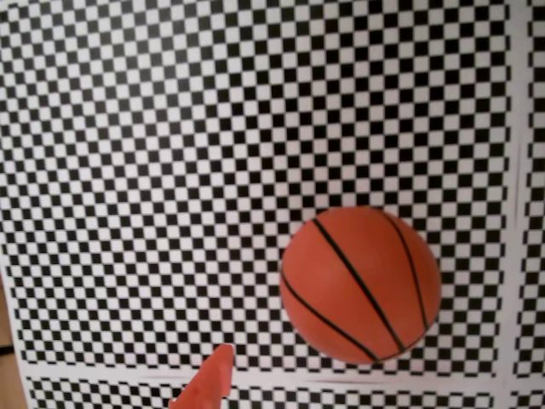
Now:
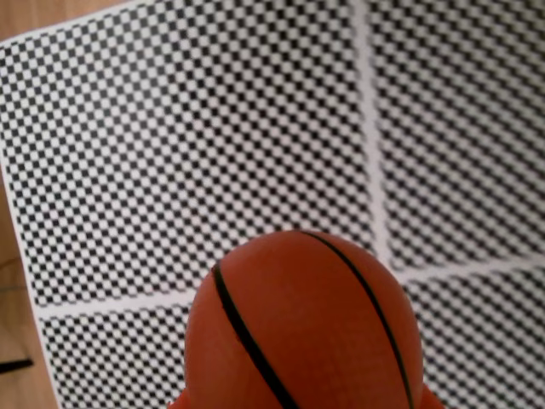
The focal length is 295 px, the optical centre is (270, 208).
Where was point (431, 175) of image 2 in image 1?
out of view
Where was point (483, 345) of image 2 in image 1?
out of view
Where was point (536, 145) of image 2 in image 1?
out of view
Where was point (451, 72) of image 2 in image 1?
out of view
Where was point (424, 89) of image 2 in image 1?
out of view
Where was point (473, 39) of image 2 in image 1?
out of view
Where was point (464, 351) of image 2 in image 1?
out of view
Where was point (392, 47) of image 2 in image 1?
out of view
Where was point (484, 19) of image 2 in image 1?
out of view
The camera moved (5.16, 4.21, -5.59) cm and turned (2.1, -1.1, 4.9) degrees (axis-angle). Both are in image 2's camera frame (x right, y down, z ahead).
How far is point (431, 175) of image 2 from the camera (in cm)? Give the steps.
Same point in image 1: out of view, so can't triangulate
Depth by eye ≈ 19.6 cm
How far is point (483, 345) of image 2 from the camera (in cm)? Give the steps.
Same point in image 1: out of view, so can't triangulate
Depth by eye ≈ 21.4 cm
